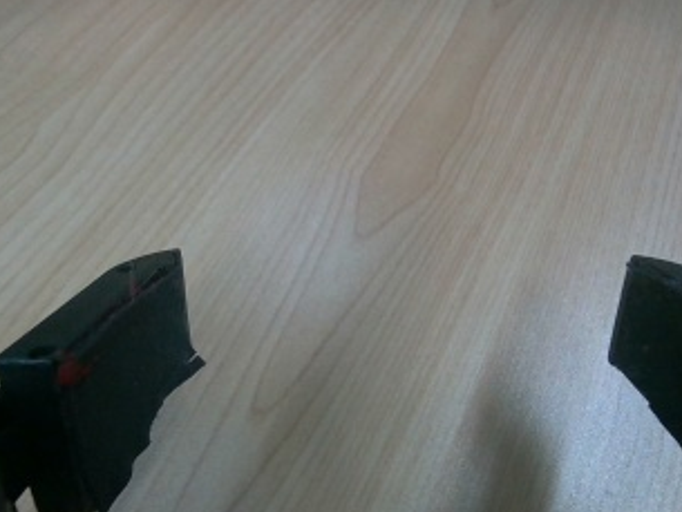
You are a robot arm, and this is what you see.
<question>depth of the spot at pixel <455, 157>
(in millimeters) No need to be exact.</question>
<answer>163</answer>
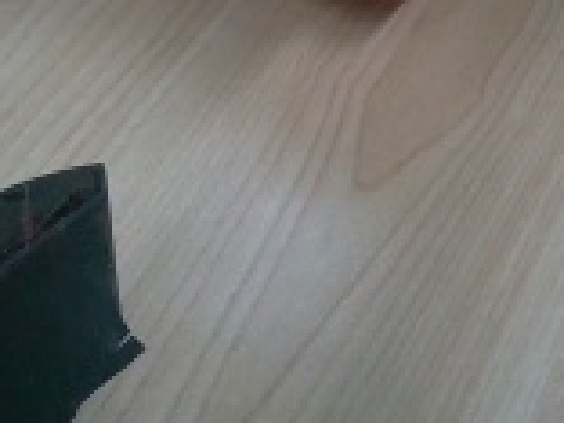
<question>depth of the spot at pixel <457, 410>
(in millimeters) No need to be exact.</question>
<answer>129</answer>
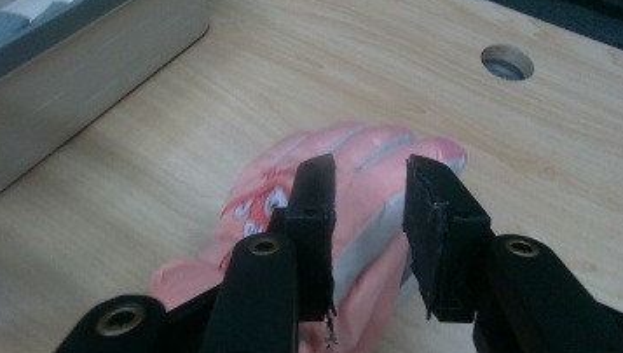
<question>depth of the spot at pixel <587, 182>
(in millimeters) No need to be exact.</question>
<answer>274</answer>
